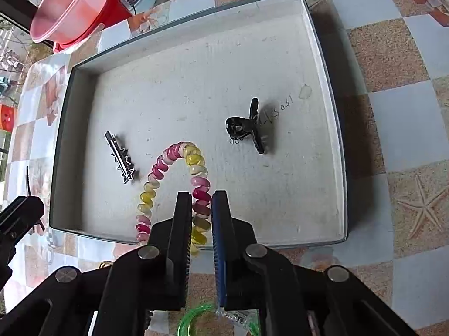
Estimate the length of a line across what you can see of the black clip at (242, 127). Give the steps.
Physical span ≈ 2.6 cm
Edge pixels: (226, 130), (257, 126)
Span in the image = √((257 − 226)² + (130 − 126)²) = 31 px
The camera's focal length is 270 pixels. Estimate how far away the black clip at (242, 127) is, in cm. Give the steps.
Distance from the camera = focal length × physical span / span in the image = 270 × 2.6 / 31 = 22.6 cm
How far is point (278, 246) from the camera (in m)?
0.157
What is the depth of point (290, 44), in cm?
22.8
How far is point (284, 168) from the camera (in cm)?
20.0
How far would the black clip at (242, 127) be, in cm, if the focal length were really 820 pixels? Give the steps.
Distance from the camera = focal length × physical span / span in the image = 820 × 2.6 / 31 = 68.8 cm
